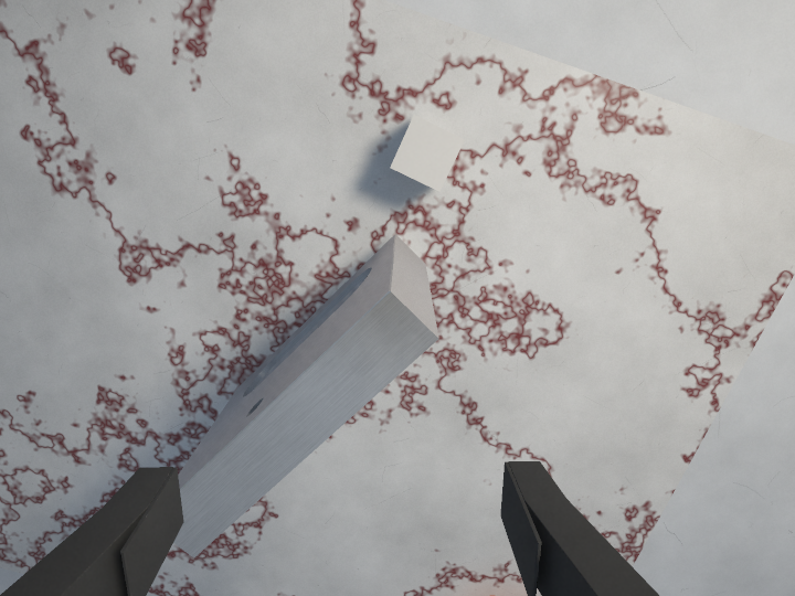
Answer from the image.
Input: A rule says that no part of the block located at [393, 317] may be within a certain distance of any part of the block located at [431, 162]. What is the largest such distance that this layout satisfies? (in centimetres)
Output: approx. 3.4 cm
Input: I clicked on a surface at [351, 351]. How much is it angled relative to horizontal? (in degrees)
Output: approx. 0 degrees
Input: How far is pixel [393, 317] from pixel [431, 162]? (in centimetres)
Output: approx. 10.8 cm
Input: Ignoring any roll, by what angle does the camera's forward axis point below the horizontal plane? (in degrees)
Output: approx. 74 degrees
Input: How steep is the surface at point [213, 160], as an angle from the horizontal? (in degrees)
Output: approx. 0 degrees
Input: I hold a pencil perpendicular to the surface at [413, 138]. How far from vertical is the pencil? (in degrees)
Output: approx. 0 degrees
